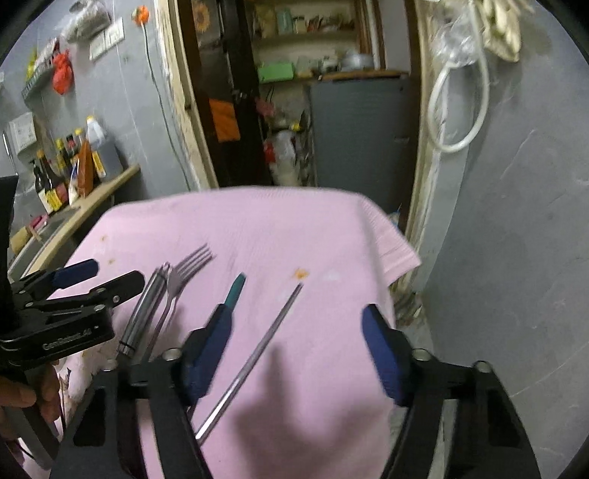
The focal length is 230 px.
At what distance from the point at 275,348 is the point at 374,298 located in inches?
3.47

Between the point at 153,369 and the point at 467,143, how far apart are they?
67.2cm

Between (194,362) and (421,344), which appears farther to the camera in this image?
(421,344)

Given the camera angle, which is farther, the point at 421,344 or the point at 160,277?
the point at 421,344

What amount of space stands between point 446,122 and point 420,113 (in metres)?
0.088

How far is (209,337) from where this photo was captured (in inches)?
3.22

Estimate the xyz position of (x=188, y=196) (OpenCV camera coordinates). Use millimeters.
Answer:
(-164, -67, 330)

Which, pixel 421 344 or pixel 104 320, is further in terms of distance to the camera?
pixel 421 344

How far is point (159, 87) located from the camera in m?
0.480

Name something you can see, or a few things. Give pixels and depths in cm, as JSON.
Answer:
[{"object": "thick steel-handled utensil", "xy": [144, 315], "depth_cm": 17.8}, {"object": "pink flowered cloth", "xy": [293, 227], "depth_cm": 25.8}, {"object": "thin metal chopstick", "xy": [255, 356], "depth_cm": 15.1}, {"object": "fork", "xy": [187, 267], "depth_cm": 22.8}]

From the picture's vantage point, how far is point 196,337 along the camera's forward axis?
0.080 meters

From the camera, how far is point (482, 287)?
0.479 m

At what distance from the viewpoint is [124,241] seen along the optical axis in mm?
277

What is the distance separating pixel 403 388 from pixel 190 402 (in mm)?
73

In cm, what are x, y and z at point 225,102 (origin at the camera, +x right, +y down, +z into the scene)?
(-40.4, -81.2, 116.0)

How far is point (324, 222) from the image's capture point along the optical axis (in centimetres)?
26.0

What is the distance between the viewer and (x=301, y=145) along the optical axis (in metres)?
1.518

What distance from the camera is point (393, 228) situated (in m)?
0.316
